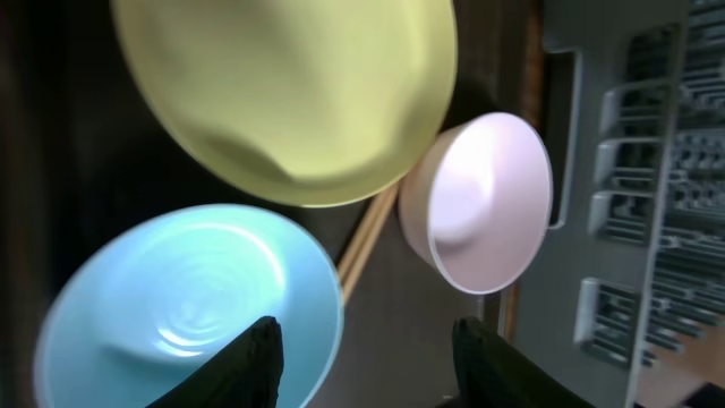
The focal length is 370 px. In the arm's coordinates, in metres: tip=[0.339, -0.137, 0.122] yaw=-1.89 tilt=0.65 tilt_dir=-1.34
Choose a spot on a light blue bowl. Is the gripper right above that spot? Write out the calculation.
Light blue bowl: at (218, 265)
Where the gripper would land: (239, 240)
Error right in the image: about -0.011 m
Error up in the image: about -0.013 m
Image right, in the arm's axes = (cos(yaw), sin(yaw)) = (cos(-1.89), sin(-1.89)) = (-0.314, -0.949)
Image up, in the arm's axes = (-sin(yaw), cos(yaw)) = (0.949, -0.314)
Move = error right * image right + error up * image up = -0.011 * (-0.314, -0.949) + (-0.013) * (0.949, -0.314) = (-0.009, 0.015) m
New position = tip + move = (0.339, -0.137) + (-0.009, 0.015) = (0.330, -0.122) m
Distance to move = sqrt((-0.009)^2 + 0.015^2) = 0.017 m
Lined up (within 0.02 m)? 0.017 < 0.02, so yes
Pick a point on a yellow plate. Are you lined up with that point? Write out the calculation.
Yellow plate: at (296, 88)
Where the gripper would land: (239, 240)
Error right in the image: about 0.035 m
Error up in the image: about 0.082 m
Image right, in the arm's axes = (cos(yaw), sin(yaw)) = (cos(-1.89), sin(-1.89)) = (-0.314, -0.949)
Image up, in the arm's axes = (-sin(yaw), cos(yaw)) = (0.949, -0.314)
Move = error right * image right + error up * image up = 0.035 * (-0.314, -0.949) + 0.082 * (0.949, -0.314) = (0.067, -0.059) m
New position = tip + move = (0.339, -0.137) + (0.067, -0.059) = (0.406, -0.196) m
Distance to move = sqrt(0.067^2 + (-0.059)^2) = 0.089 m
Lined up (within 0.02 m)? 0.089 >= 0.02, so no
